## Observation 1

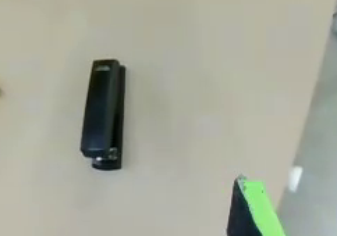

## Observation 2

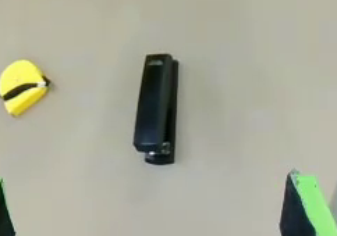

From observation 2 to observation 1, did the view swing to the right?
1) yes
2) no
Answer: 1)
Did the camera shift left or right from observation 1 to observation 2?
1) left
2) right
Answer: 1)
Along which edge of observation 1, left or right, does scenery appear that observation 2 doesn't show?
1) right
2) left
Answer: 1)
